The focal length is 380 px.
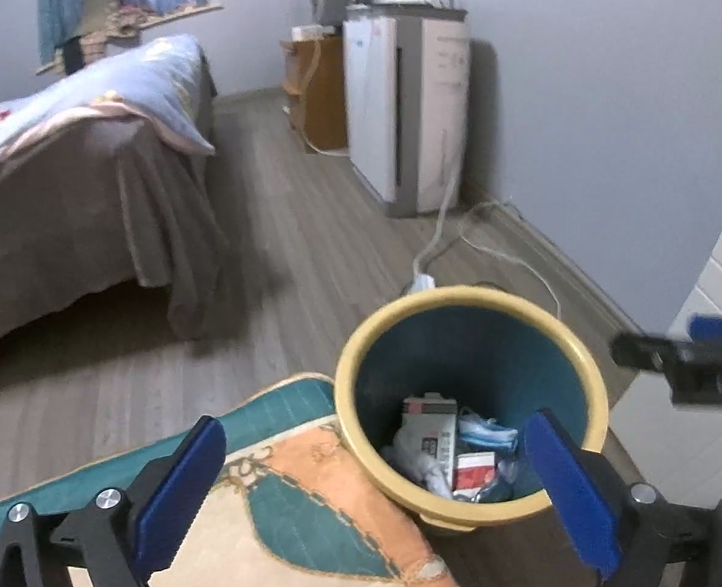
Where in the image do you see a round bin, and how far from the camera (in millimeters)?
(353, 349), 352 millimeters

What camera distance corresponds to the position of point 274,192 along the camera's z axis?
1233 millimetres

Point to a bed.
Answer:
(42, 166)

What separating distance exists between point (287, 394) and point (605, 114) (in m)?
0.72

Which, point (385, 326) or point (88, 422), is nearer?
point (385, 326)

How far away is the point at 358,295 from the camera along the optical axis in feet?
2.68

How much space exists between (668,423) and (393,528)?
44.4 centimetres

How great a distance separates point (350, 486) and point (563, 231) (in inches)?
29.36

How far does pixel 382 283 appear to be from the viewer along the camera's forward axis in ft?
2.77

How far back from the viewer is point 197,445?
3.54 inches

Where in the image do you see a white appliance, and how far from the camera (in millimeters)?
[414, 105], 860 millimeters

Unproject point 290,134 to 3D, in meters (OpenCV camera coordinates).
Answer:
(-0.363, -0.808, 1.768)

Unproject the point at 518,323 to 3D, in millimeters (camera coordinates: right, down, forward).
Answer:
(176, 32, 396)

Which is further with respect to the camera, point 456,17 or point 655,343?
point 456,17

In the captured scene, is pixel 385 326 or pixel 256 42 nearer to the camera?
pixel 385 326

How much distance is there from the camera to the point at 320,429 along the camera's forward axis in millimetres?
318

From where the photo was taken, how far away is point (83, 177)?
1.709ft

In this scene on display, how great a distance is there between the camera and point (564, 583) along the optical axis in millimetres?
345

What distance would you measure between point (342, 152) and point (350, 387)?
1.35 meters

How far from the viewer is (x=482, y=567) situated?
1.265 ft
